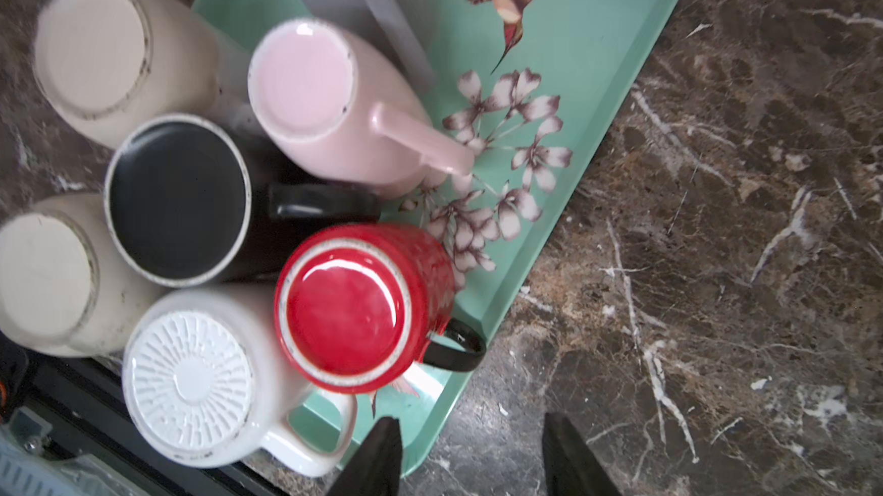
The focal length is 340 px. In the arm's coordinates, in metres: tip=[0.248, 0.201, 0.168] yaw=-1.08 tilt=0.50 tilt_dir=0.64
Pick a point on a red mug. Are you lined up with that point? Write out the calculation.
Red mug: at (366, 285)
Where the gripper would land: (489, 324)
Offset right in the picture ≈ -0.058 m
Offset up in the picture ≈ 0.032 m
Picture right, in the arm's axes = (cos(yaw), sin(yaw)) = (cos(-1.08), sin(-1.08)) = (0.471, -0.882)
Picture up, in the arm's axes = (-sin(yaw), cos(yaw)) = (0.882, 0.471)
Move = offset right * picture right + offset up * picture up = -0.058 * (0.471, -0.882) + 0.032 * (0.882, 0.471) = (0.001, 0.066) m
Goal = tip + move = (0.248, 0.201) + (0.001, 0.066) = (0.249, 0.267) m
Length of the move = sqrt(0.001^2 + 0.066^2) = 0.066 m
Lined up (within 0.02 m)? 0.066 >= 0.02, so no
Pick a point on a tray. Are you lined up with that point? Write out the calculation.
Tray: at (595, 16)
Where the gripper would land: (489, 324)
Offset right in the picture ≈ 0.075 m
Offset up in the picture ≈ 0.205 m
Picture right, in the arm's axes = (cos(yaw), sin(yaw)) = (cos(-1.08), sin(-1.08)) = (0.471, -0.882)
Picture up, in the arm's axes = (-sin(yaw), cos(yaw)) = (0.882, 0.471)
Move = offset right * picture right + offset up * picture up = 0.075 * (0.471, -0.882) + 0.205 * (0.882, 0.471) = (0.216, 0.030) m
Goal = tip + move = (0.248, 0.201) + (0.216, 0.030) = (0.464, 0.231) m
Length of the move = sqrt(0.216^2 + 0.030^2) = 0.218 m
Lined up (within 0.02 m)? 0.218 >= 0.02, so no
